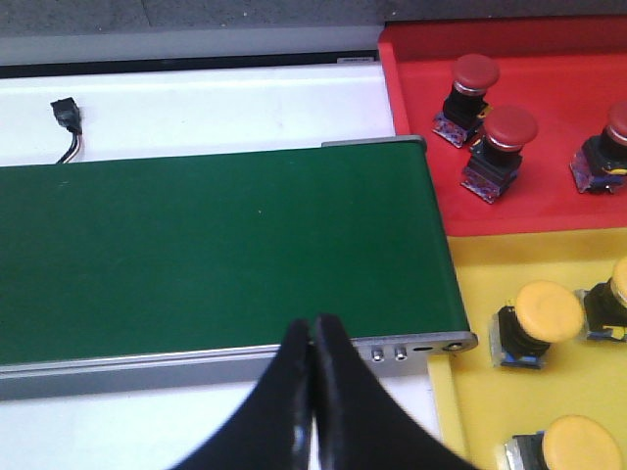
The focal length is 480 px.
Which is closer to the camera if you compare pixel (103, 58) and pixel (171, 315)?
Answer: pixel (171, 315)
What's the distance between pixel (455, 223) and pixel (171, 315)? In metres, please. Digits only.
Answer: 0.214
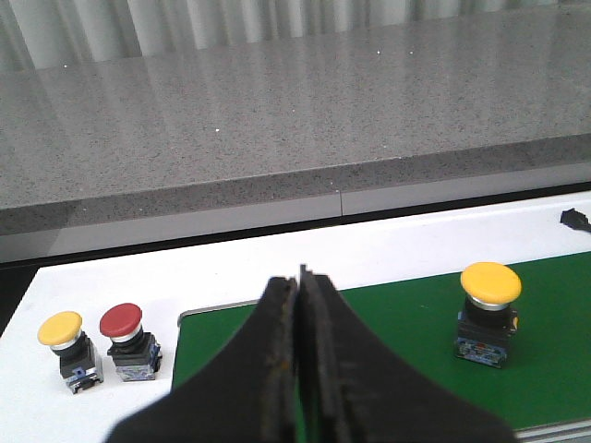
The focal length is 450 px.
Which is closer to the camera if you compare pixel (552, 220) and pixel (222, 137)?
Answer: pixel (552, 220)
What's the distance between pixel (23, 206) and pixel (441, 263)? In metres, please. Digits only.
Answer: 0.515
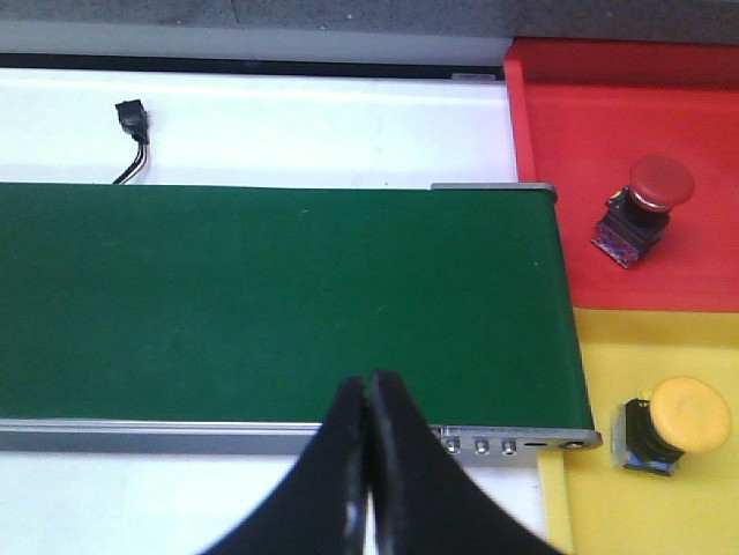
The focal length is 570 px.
Which is closer to the camera if you compare pixel (180, 404) and pixel (665, 335)?
Answer: pixel (180, 404)
What's the distance between pixel (665, 335) and pixel (289, 119)? In metres, please. Digits only.
Answer: 0.328
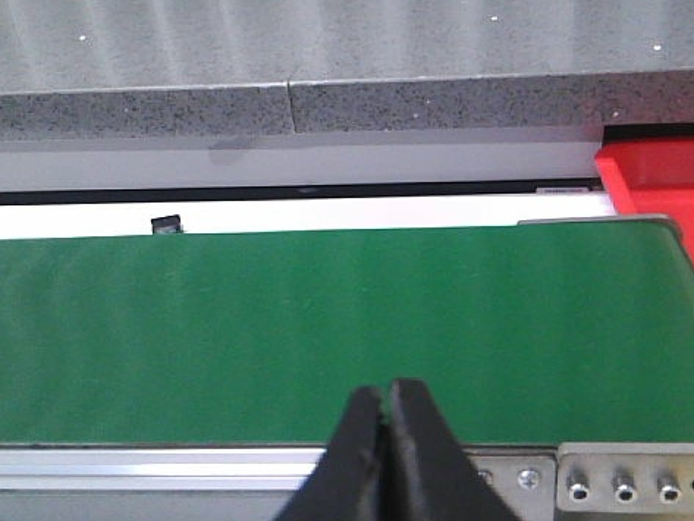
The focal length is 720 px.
Which is closer to the camera if you compare pixel (479, 360) and pixel (526, 43)?
Answer: pixel (479, 360)
What's the distance between pixel (586, 148) and pixel (479, 360)? In metres, please. Digits only.
Answer: 0.294
